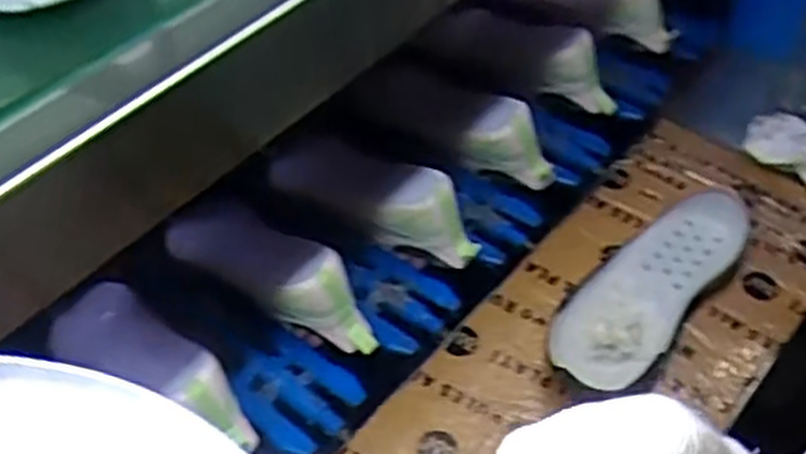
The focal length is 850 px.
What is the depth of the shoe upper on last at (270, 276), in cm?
77.6
